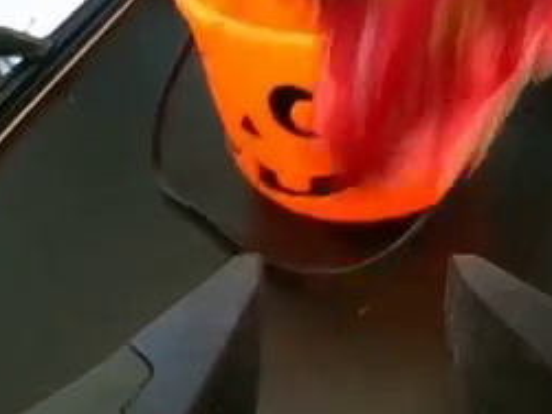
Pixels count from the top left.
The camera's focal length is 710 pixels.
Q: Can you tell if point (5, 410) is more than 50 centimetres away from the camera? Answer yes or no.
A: No.
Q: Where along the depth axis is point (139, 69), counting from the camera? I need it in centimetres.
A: 53.9
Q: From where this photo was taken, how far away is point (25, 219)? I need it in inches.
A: 17.1
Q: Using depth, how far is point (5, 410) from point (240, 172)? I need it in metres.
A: 0.189
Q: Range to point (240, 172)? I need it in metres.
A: 0.442
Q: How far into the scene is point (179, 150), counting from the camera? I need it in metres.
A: 0.463
